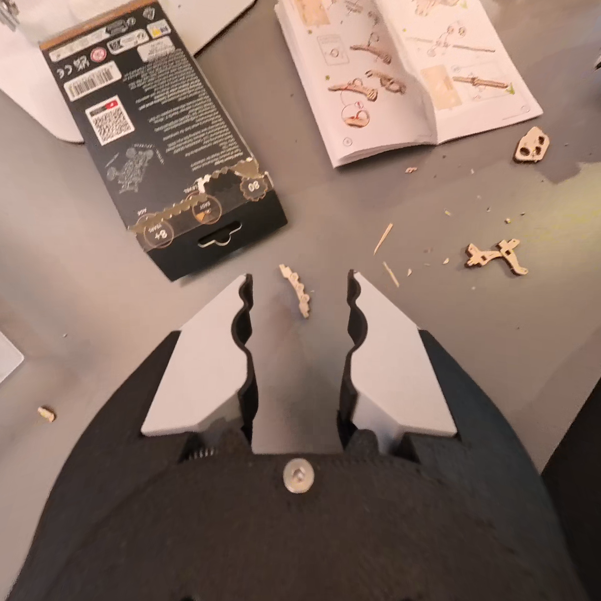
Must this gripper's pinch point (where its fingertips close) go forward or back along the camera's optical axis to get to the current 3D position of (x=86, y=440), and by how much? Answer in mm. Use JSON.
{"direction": "back", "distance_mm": 93}

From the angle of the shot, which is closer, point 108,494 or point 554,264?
point 108,494

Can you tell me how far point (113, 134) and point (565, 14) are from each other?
386 mm

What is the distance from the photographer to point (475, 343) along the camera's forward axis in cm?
17.2

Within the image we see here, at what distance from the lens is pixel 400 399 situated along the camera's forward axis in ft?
0.22

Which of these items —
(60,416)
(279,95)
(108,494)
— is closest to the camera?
(108,494)

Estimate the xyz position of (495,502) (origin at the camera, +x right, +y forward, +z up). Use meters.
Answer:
(0.038, 0.049, -0.039)

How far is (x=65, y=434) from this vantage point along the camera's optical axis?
163 mm

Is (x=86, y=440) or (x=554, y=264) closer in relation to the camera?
(x=86, y=440)

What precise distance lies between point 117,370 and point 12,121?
8.79 inches

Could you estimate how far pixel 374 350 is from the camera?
8.3 cm

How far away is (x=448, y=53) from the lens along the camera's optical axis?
8.33 inches

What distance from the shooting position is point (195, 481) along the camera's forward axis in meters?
0.05

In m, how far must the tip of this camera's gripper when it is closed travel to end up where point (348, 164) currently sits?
0.11

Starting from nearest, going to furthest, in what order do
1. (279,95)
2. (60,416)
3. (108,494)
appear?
(108,494) → (60,416) → (279,95)

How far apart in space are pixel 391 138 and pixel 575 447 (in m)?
0.24

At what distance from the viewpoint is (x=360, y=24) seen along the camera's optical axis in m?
0.20

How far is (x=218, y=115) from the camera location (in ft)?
0.57

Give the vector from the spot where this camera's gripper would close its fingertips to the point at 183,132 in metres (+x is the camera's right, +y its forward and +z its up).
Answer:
(-0.079, 0.017, 0.097)

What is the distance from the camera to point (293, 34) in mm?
194

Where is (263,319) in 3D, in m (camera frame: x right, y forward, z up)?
(-0.026, 0.176, -0.013)

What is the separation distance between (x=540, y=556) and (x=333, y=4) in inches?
12.85

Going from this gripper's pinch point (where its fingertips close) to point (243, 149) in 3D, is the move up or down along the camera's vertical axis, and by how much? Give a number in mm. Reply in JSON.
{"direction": "up", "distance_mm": 86}

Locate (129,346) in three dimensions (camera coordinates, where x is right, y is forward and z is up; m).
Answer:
(-0.117, 0.172, -0.032)

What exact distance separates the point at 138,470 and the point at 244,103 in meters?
0.25

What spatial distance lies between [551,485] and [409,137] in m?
0.25
